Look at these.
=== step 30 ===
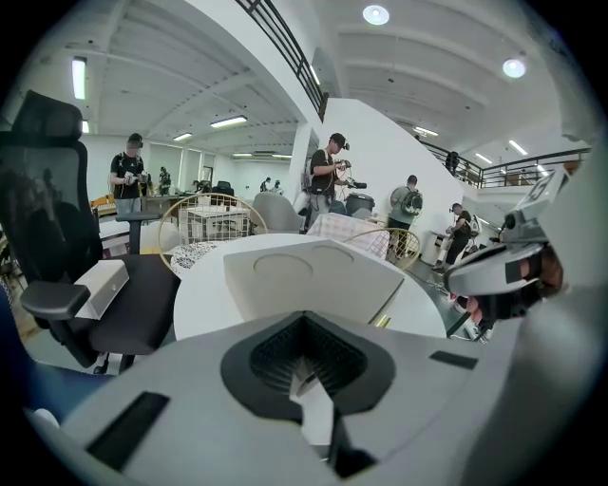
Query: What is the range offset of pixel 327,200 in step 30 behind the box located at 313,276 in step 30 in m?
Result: 1.42 m.
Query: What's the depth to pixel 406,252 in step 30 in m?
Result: 2.85 m.
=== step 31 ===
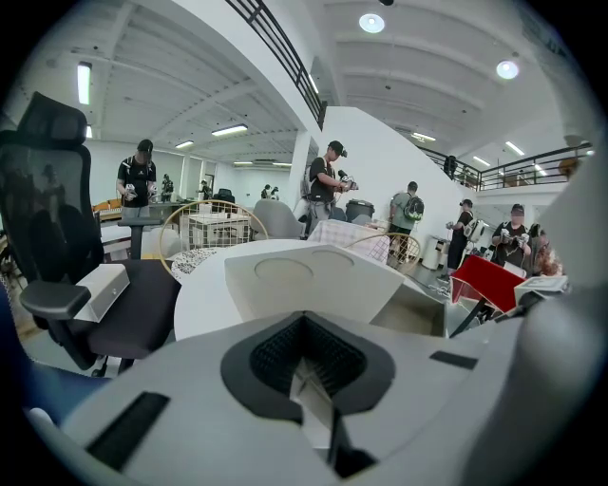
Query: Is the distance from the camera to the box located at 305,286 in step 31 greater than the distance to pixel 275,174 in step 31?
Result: No.
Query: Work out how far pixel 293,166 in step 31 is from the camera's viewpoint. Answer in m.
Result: 2.83 m.
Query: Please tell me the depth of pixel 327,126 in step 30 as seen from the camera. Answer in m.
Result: 3.11 m.
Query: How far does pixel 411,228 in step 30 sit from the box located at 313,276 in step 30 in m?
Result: 3.83 m.
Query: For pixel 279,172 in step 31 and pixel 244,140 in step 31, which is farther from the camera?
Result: Pixel 279,172 in step 31.
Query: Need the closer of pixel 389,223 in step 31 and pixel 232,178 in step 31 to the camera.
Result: Pixel 389,223 in step 31.
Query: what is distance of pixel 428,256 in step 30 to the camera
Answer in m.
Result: 2.73 m.
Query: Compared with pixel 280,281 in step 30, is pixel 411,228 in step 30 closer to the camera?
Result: No.
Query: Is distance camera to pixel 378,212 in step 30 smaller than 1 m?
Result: No.
